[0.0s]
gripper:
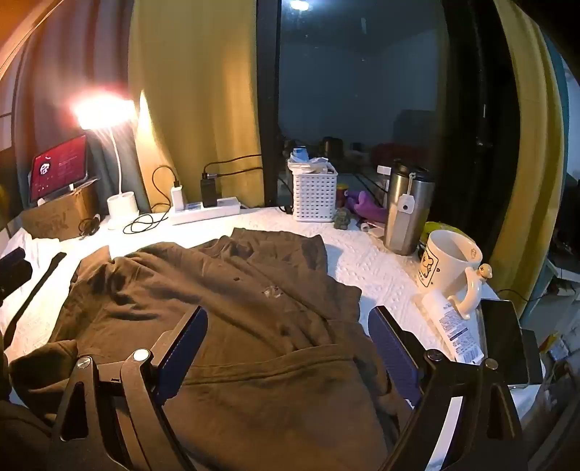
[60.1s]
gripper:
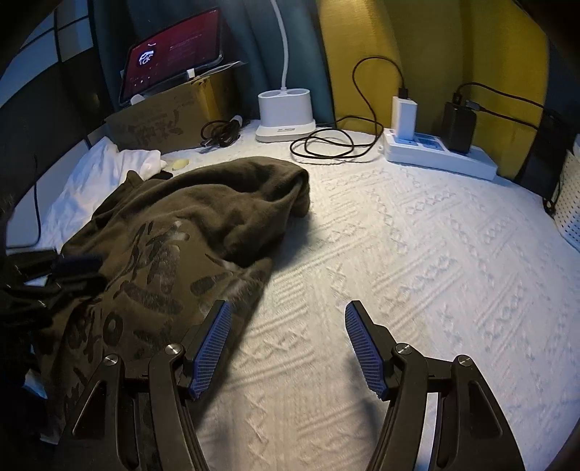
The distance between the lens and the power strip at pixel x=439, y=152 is 23.4 centimetres.
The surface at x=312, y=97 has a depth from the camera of 33.4 centimetres.
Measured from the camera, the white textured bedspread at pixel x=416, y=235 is 18.1 centimetres away.
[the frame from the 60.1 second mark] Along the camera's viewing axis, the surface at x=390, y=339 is 8.0 centimetres out.
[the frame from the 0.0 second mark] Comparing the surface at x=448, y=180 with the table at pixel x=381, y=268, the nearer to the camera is the table at pixel x=381, y=268.
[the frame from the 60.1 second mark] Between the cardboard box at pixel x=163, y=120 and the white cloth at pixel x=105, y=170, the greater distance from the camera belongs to the cardboard box.
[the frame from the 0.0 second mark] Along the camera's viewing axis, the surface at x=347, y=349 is 21.5 centimetres out.
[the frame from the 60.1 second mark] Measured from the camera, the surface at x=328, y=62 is 27.1 centimetres away.
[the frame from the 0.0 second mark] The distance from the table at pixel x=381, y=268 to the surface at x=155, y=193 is 60.4 centimetres.
